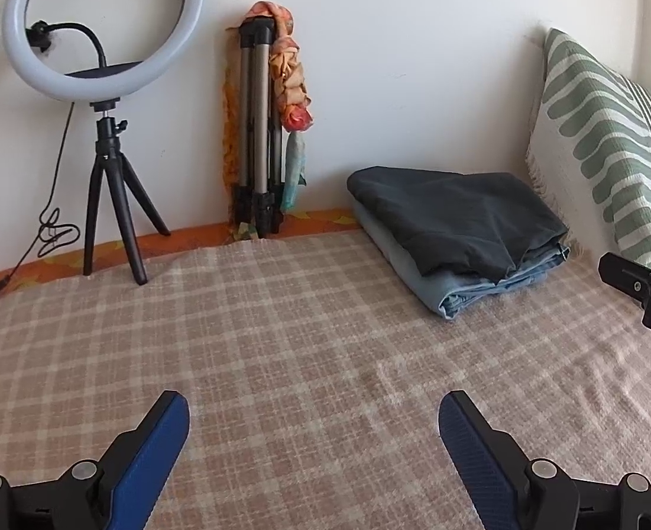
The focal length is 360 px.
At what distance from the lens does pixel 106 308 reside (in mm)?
337

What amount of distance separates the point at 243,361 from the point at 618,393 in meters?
0.39

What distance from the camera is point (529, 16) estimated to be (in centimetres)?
48.3

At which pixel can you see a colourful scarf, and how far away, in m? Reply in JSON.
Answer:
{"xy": [288, 78], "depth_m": 0.383}

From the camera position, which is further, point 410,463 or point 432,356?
point 432,356

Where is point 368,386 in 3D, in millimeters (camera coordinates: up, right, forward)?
(-99, 35, 285)

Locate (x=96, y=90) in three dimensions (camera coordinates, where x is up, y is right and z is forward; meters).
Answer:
(0.193, -0.241, 0.299)

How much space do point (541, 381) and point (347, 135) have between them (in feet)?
1.37

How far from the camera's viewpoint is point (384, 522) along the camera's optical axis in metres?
0.19

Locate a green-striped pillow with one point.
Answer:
[611, 140]

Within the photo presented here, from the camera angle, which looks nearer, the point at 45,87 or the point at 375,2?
the point at 45,87

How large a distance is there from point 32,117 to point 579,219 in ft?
2.80

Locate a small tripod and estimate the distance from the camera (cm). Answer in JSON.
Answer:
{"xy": [108, 145], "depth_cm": 33.9}

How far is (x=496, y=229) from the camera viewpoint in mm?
413

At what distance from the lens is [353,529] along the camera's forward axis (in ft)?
0.60

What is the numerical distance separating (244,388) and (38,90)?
37.5cm

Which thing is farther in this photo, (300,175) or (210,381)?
(300,175)

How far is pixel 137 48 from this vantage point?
1.123 ft

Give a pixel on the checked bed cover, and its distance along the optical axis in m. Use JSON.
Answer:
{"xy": [298, 353], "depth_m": 0.313}

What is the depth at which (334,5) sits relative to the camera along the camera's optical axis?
400 mm

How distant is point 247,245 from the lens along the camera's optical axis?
44.2cm
